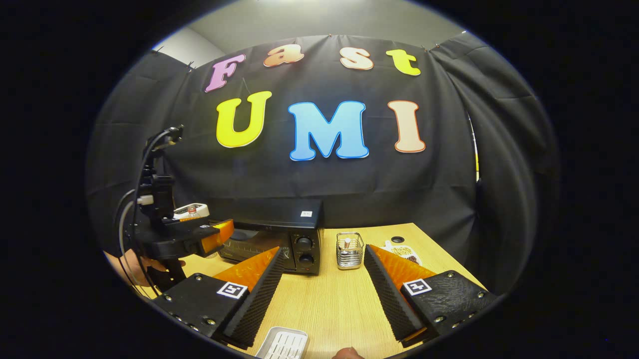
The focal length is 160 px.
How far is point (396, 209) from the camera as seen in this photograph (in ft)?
2.179

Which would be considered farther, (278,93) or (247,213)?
(278,93)

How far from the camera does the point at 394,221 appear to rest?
672 mm

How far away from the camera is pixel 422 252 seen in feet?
1.349

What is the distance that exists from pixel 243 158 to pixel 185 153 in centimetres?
44.2

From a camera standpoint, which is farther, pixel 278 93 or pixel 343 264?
pixel 278 93

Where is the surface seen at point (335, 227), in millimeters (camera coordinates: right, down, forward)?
(65, 225, 694)

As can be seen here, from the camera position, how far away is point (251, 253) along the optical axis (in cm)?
36.9

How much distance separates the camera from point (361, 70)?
60.0 centimetres

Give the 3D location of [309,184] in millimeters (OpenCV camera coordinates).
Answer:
(-47, 8, 677)

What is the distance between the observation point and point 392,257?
0.108 meters

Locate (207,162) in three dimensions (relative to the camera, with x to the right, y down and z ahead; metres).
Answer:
(-0.596, -0.123, 0.680)

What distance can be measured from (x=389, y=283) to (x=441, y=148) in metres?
0.810

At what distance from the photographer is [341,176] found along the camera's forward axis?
26.17 inches

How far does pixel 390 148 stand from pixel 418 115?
0.870 ft

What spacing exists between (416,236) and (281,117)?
2.657ft

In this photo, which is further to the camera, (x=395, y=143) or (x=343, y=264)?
(x=395, y=143)

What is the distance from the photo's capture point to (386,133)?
0.630 m

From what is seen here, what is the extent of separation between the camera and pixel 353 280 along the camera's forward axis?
0.348 metres

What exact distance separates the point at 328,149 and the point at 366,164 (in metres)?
0.176

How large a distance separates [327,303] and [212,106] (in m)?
1.069
